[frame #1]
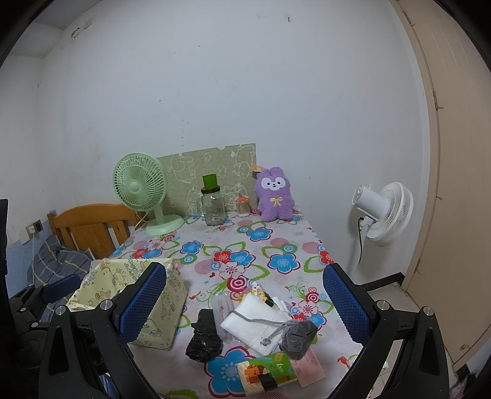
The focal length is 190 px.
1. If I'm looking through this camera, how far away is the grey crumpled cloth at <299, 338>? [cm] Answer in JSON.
{"estimate_cm": 20.0}
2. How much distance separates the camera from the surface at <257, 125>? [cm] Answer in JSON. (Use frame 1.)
{"estimate_cm": 72.0}
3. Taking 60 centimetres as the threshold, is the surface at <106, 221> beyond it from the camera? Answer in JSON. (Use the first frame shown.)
{"estimate": true}
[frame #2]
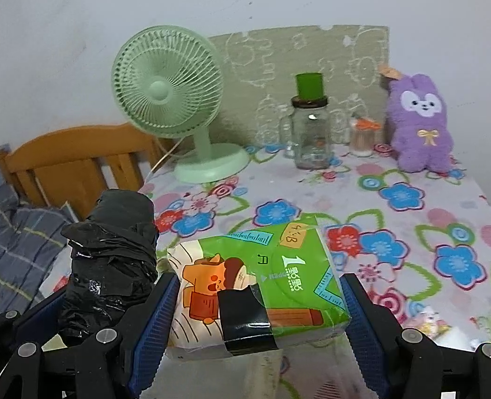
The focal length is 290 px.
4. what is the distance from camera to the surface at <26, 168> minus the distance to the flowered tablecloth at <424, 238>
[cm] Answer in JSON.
{"estimate_cm": 60.4}
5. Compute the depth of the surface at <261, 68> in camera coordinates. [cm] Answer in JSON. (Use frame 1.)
{"estimate_cm": 62.7}
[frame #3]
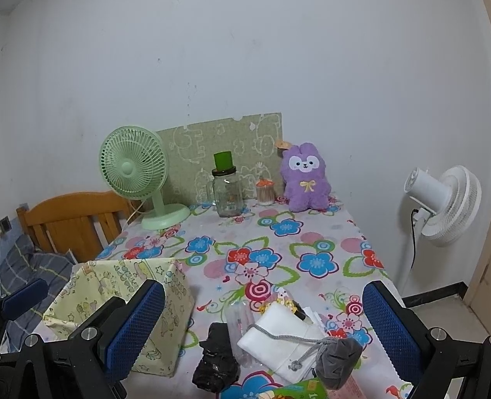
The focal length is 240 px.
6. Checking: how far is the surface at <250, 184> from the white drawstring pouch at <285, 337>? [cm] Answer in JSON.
{"estimate_cm": 63.1}
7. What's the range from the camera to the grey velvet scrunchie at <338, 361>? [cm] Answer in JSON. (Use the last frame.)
{"estimate_cm": 18.5}
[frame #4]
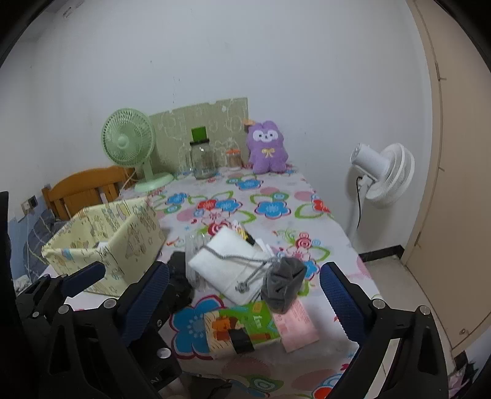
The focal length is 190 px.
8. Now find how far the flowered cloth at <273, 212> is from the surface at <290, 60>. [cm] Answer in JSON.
{"estimate_cm": 64.0}
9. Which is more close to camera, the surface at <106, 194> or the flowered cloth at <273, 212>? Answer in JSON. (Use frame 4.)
{"estimate": "flowered cloth at <273, 212>"}
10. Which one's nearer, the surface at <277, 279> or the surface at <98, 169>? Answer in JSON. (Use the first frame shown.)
{"estimate": "surface at <277, 279>"}
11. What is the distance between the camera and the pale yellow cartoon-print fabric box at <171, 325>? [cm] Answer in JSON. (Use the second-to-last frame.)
{"estimate_cm": 27.6}
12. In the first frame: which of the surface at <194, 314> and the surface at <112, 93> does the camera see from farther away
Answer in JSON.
{"estimate": "surface at <112, 93>"}
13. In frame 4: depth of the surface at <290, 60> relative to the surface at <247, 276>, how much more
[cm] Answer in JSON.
{"estimate_cm": 35.1}
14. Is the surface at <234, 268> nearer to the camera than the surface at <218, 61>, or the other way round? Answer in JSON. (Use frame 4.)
{"estimate": "surface at <234, 268>"}
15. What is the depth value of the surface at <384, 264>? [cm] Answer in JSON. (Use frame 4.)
{"estimate_cm": 103.4}
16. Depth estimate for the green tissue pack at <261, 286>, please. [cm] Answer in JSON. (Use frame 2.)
{"estimate_cm": 10.8}
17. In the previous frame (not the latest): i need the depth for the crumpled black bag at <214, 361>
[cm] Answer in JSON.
{"estimate_cm": 23.6}
